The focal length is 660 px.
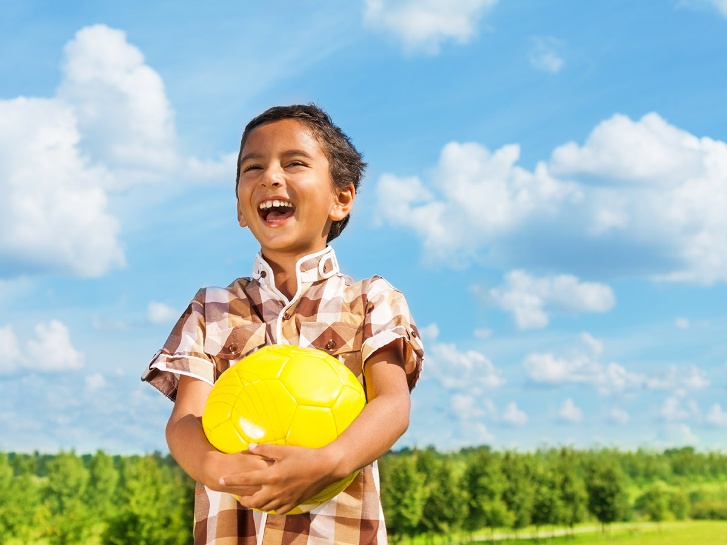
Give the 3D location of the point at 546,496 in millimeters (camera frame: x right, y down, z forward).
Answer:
(6767, 8288, 24250)

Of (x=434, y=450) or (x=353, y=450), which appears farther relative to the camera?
(x=434, y=450)

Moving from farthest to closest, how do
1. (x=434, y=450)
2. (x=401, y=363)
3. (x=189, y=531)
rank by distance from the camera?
(x=434, y=450)
(x=189, y=531)
(x=401, y=363)

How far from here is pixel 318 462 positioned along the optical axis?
2.16 meters

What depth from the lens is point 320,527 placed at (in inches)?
104

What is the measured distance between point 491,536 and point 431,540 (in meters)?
2.62

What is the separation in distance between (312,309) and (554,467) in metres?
24.2

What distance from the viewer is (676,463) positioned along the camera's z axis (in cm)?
2555

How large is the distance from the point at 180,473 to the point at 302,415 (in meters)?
20.0

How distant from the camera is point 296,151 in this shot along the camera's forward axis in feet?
9.96

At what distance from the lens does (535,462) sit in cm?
2492

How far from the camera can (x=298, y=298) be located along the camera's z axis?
9.87 feet

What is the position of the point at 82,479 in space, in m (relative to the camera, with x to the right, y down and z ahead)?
(-8.92, 6.59, 20.86)

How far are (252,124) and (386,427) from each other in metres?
1.72

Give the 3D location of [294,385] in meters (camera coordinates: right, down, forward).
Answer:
(-0.25, 0.40, 2.35)

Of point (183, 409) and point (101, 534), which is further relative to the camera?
point (101, 534)

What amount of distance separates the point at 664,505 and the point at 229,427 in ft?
90.2

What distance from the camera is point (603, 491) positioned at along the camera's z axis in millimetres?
24703

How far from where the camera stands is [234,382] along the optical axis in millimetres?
2428

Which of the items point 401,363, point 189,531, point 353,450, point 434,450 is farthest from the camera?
point 434,450

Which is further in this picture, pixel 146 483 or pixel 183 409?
pixel 146 483

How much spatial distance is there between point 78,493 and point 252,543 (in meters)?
20.6

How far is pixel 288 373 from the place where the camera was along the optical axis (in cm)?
238
